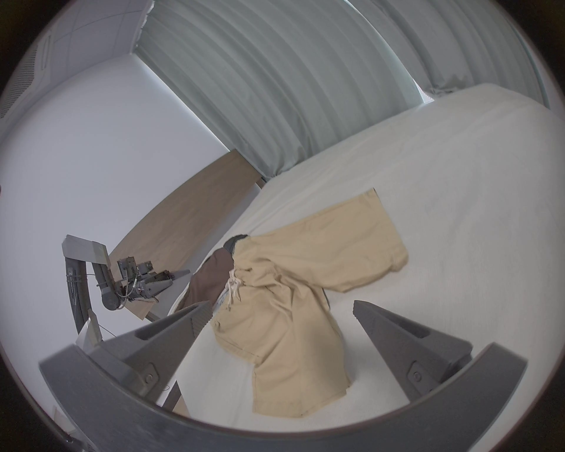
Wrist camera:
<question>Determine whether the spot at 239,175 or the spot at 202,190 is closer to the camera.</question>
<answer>The spot at 202,190</answer>
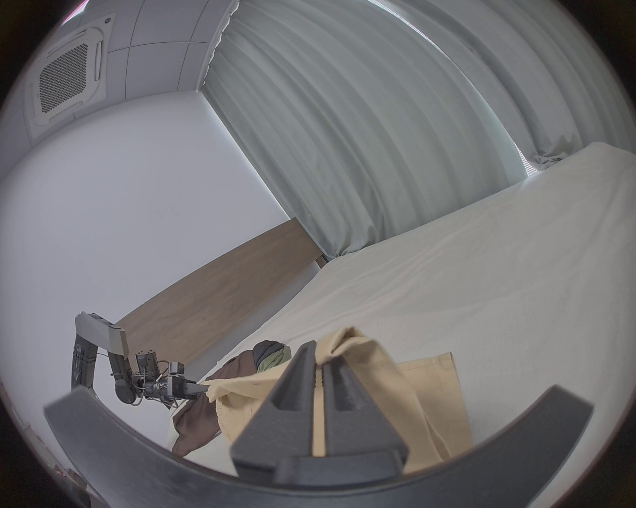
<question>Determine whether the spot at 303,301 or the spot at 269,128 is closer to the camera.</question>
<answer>The spot at 303,301</answer>
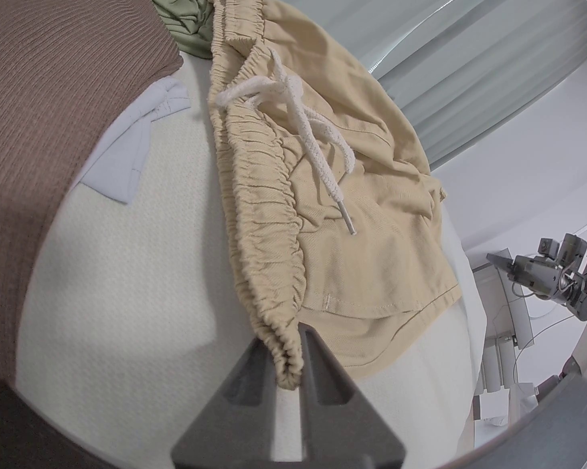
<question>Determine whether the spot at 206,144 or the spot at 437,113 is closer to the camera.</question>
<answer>The spot at 206,144</answer>
